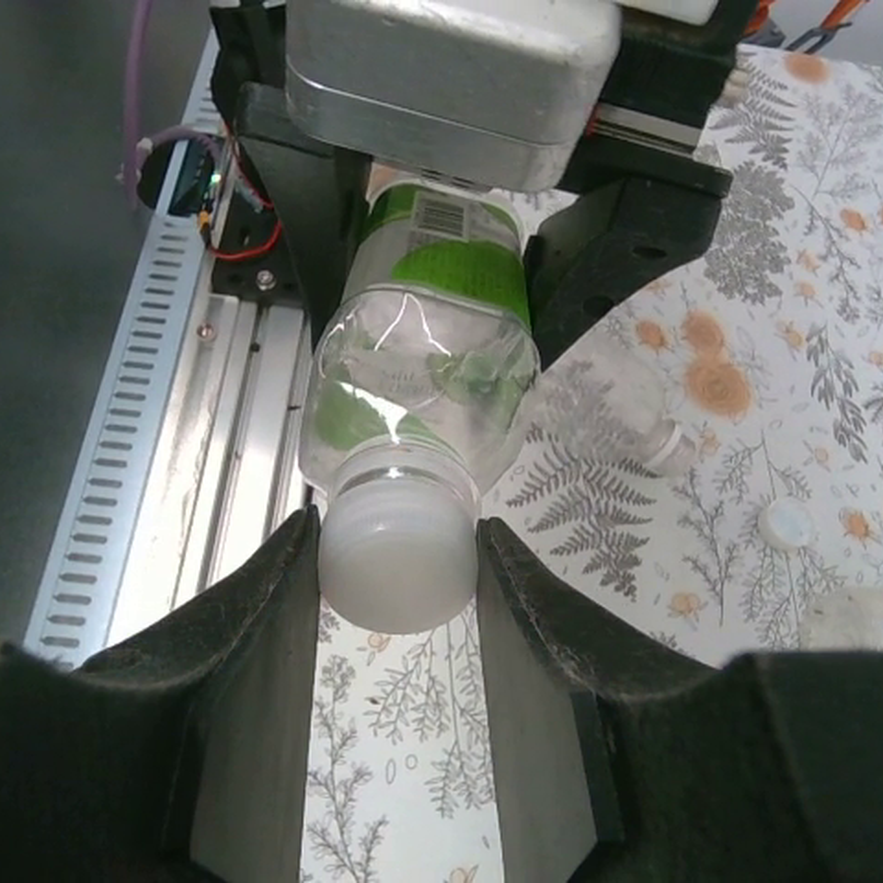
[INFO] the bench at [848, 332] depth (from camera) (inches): 20.3
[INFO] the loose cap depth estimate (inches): 16.8
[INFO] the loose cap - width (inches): 1.2
